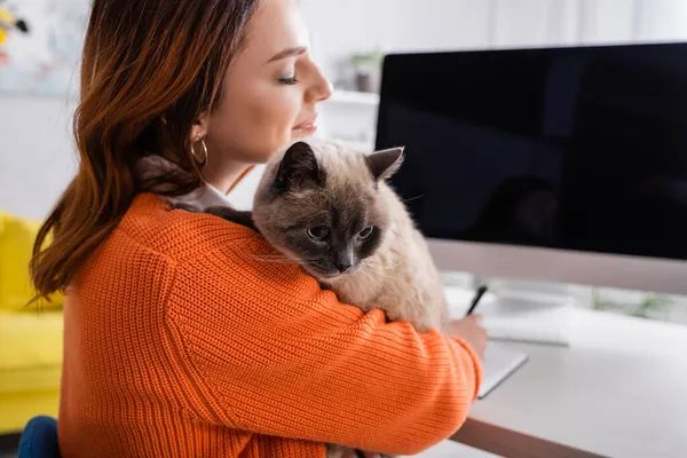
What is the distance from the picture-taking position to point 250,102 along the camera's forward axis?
0.98 meters

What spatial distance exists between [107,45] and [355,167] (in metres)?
0.45

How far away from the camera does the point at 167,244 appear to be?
2.50ft

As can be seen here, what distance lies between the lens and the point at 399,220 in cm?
111

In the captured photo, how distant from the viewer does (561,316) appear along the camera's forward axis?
1450 mm

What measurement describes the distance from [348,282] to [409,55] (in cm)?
84

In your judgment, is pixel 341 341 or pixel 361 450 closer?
pixel 341 341

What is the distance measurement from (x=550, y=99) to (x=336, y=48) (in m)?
2.85

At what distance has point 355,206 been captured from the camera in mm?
971

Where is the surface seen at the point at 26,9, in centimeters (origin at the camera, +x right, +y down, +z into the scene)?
(-190, -131, 343)

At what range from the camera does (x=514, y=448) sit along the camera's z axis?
0.91m

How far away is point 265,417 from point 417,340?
0.26 meters

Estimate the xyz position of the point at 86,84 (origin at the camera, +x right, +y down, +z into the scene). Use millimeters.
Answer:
(-431, -243, 960)

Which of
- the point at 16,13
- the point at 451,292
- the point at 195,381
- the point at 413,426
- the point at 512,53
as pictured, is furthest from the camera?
the point at 16,13

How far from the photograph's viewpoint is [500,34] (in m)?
4.02

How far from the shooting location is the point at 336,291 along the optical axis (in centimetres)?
95

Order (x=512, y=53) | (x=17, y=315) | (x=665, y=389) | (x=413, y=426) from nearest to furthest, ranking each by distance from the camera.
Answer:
1. (x=413, y=426)
2. (x=665, y=389)
3. (x=512, y=53)
4. (x=17, y=315)

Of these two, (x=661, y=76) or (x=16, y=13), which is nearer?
(x=661, y=76)

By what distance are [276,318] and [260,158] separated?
40 cm

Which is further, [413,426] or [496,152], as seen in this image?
[496,152]

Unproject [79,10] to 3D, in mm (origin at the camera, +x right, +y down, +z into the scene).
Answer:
(-1657, -1369, 3596)

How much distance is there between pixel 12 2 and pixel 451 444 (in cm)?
350

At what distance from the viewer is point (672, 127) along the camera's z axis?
1.27 m
